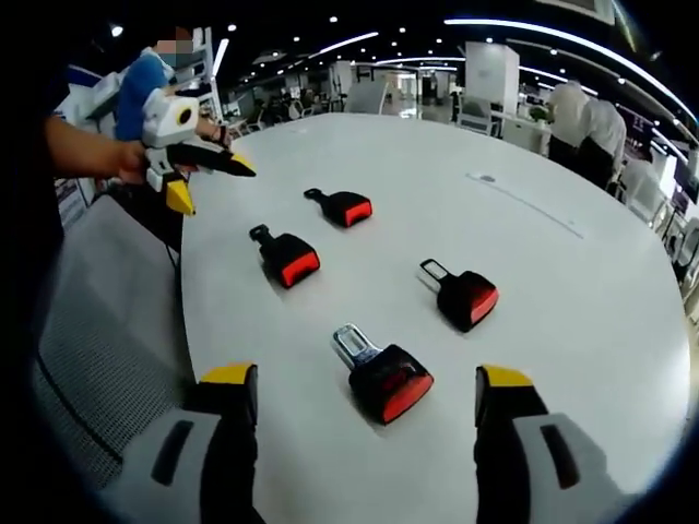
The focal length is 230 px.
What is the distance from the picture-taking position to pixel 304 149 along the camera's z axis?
2.289 feet

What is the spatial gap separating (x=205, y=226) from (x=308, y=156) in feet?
1.23

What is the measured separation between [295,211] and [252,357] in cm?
25.8

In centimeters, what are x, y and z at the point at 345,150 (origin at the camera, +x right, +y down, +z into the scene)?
(-3.9, -34.8, 62.5)

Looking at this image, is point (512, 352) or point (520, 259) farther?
point (520, 259)

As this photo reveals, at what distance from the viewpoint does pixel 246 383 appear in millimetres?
86

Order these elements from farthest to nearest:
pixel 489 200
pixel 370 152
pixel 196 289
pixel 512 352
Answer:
pixel 370 152
pixel 489 200
pixel 196 289
pixel 512 352

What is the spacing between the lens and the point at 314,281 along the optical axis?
25.3 centimetres

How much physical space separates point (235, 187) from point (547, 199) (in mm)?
761

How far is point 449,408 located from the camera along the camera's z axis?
0.14 m

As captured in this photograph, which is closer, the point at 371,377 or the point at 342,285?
the point at 371,377

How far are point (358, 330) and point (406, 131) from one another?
0.87 meters

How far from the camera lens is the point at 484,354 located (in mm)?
172

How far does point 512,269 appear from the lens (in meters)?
0.24

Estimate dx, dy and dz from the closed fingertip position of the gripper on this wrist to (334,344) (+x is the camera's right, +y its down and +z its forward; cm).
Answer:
(-2.5, 0.7, 7.0)

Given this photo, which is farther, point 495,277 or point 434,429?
point 495,277

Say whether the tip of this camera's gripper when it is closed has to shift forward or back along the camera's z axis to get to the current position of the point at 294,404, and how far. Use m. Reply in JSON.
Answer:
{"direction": "forward", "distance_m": 0.031}

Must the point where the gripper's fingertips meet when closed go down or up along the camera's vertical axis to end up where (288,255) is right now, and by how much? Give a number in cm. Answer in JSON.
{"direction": "up", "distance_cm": 7.3}

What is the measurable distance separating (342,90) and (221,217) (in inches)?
256.34

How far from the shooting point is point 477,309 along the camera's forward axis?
178 mm

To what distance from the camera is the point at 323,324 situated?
211 millimetres

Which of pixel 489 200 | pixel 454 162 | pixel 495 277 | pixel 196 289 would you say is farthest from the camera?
pixel 454 162

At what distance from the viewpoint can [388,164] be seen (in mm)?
505

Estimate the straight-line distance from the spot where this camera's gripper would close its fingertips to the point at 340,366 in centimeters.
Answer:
6.2

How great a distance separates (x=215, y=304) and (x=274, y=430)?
6.60 inches

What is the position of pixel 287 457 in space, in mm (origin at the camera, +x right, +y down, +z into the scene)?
(-53, 144, 122)

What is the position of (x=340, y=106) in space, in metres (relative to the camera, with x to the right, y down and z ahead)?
(-0.467, -4.024, 4.758)
